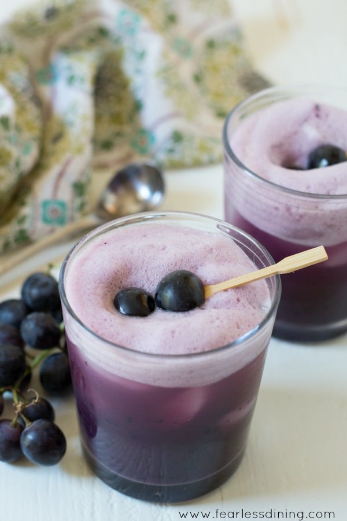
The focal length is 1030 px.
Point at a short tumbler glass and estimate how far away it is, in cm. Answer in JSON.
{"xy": [159, 411], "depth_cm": 37.3}
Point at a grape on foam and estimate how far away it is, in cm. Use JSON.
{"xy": [180, 292], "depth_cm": 38.2}
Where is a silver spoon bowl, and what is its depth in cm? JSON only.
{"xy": [132, 191], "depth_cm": 56.8}
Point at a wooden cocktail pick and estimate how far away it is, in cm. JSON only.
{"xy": [272, 269], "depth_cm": 38.8}
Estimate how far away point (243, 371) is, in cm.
37.7
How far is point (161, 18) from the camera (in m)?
0.644
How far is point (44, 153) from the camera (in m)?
0.583
